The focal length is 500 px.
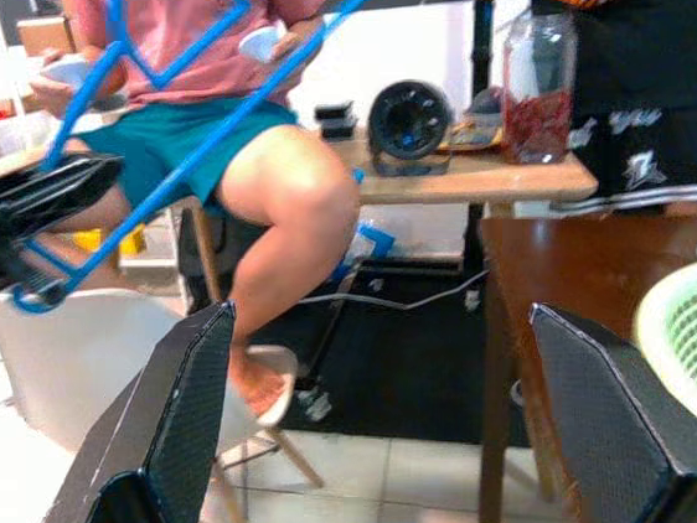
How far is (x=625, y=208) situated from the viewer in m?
1.041

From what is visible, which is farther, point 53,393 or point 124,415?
point 53,393

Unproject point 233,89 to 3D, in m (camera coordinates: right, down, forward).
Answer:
(-0.210, -0.315, 0.908)

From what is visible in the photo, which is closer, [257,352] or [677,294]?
[677,294]

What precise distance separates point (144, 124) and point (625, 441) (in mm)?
993

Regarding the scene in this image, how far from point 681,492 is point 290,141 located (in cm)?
76.6

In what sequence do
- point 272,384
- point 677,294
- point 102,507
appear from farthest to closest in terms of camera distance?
point 272,384, point 677,294, point 102,507

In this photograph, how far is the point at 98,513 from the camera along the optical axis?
0.061m

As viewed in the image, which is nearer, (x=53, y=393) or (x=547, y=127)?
(x=53, y=393)

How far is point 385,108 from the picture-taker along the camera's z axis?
3.053 feet

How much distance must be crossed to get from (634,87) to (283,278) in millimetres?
765

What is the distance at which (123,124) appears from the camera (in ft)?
3.106

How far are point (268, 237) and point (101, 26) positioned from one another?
0.580 meters

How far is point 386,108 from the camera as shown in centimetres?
93.0

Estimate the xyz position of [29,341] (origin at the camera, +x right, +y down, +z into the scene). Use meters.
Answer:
(-0.395, 0.099, 0.615)

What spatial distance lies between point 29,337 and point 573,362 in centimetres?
67.8

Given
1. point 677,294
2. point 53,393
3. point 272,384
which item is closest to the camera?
point 677,294

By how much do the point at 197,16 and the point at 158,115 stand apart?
0.624 ft

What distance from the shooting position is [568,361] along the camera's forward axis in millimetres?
96

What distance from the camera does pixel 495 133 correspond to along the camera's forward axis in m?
1.089

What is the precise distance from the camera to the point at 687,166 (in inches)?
36.95

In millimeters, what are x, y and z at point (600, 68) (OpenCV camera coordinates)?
(498, -381, 983)

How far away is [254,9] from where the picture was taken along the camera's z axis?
2.998 ft
